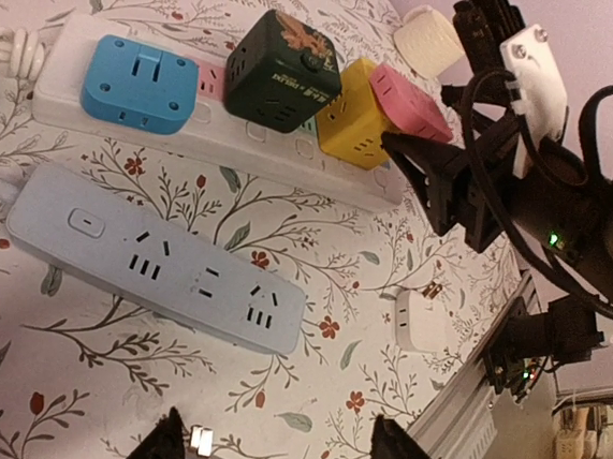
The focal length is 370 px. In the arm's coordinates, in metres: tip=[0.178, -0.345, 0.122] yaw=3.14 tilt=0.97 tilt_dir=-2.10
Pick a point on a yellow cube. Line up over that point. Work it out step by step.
Yellow cube: at (352, 122)
Where the gripper would land: (156, 404)
Error right in the image ≈ 0.099 m
Error up in the image ≈ 0.186 m
Image right, in the arm's axes = (cos(yaw), sin(yaw)) = (cos(3.14), sin(3.14)) = (-1.000, 0.002)
Image up, in the arm's axes = (-sin(yaw), cos(yaw)) = (-0.002, -1.000)
Move = error right × image right + error up × image up = 0.099 × (-1.000, 0.002) + 0.186 × (-0.002, -1.000) = (-0.099, -0.186) m
Target = tip + move = (0.178, -0.345) + (-0.099, -0.186) = (0.079, -0.531) m
Distance to move = √((-0.099)² + (-0.186)²) = 0.211 m
Lined up already (within 0.02 m)? 0.211 ≥ 0.02, so no
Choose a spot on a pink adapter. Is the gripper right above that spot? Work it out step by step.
Pink adapter: at (412, 110)
Where the gripper would land: (156, 404)
Error right in the image ≈ 0.114 m
Error up in the image ≈ 0.179 m
Image right, in the arm's axes = (cos(yaw), sin(yaw)) = (cos(3.14), sin(3.14)) = (-1.000, 0.002)
Image up, in the arm's axes = (-sin(yaw), cos(yaw)) = (-0.002, -1.000)
Move = error right × image right + error up × image up = 0.114 × (-1.000, 0.002) + 0.179 × (-0.002, -1.000) = (-0.114, -0.179) m
Target = tip + move = (0.178, -0.345) + (-0.114, -0.179) = (0.064, -0.524) m
Distance to move = √((-0.114)² + (-0.179)²) = 0.212 m
Lined up (within 0.02 m)? 0.212 ≥ 0.02, so no
